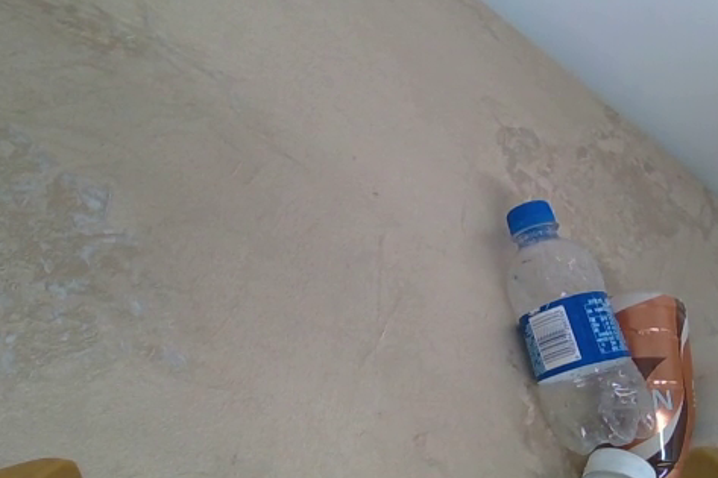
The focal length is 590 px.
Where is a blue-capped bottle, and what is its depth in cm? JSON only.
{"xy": [594, 396], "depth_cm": 33.5}
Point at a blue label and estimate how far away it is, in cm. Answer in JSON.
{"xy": [574, 331], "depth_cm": 34.3}
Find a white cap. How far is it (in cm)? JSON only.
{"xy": [624, 463], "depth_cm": 34.5}
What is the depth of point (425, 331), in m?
0.340
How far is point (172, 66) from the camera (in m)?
0.306
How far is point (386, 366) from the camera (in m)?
0.315
